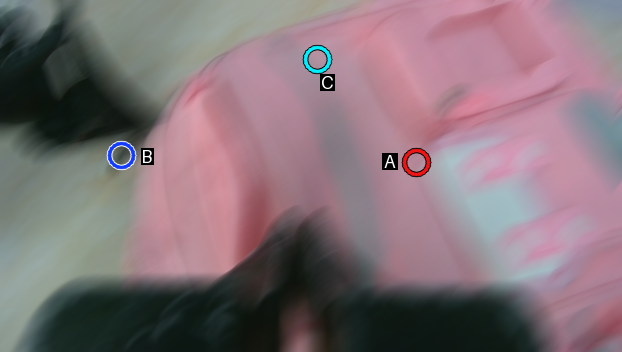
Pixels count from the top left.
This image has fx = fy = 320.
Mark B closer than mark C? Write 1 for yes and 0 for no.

0

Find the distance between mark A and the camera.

Looks like 22.2 centimeters.

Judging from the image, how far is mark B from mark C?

I get 26.5 centimeters.

